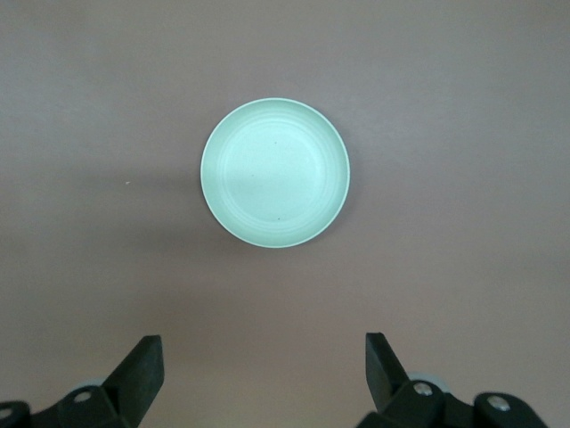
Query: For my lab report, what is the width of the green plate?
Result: 227 millimetres
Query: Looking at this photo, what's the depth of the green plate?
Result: 541 millimetres
